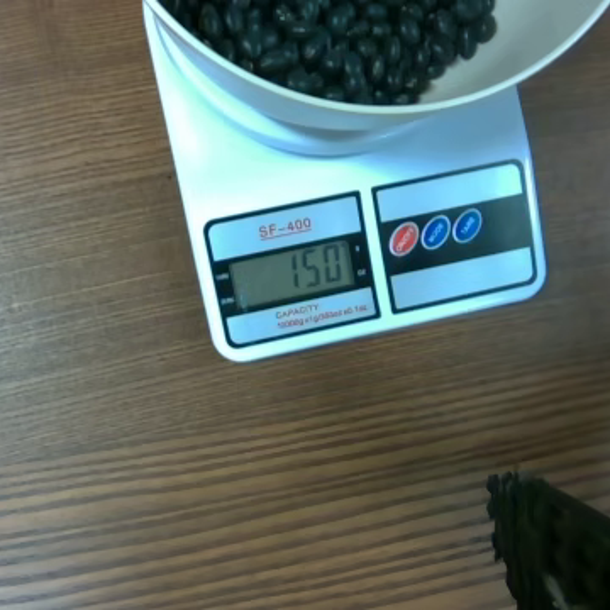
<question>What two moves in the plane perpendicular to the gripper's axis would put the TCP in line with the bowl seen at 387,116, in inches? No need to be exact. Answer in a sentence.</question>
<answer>To center the bowl seen at 387,116 on the tool axis, the gripper moves 2 in to the right and 2 in up.</answer>
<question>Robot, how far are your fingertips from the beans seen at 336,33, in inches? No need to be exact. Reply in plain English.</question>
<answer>Straight-line range from the fingertips to the beans seen at 336,33: 7 in.</answer>
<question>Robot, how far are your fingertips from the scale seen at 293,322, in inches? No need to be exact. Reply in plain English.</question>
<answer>Straight-line range from the fingertips to the scale seen at 293,322: 6 in.</answer>
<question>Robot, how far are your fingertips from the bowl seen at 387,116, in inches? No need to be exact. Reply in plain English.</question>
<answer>Straight-line range from the fingertips to the bowl seen at 387,116: 4 in.</answer>
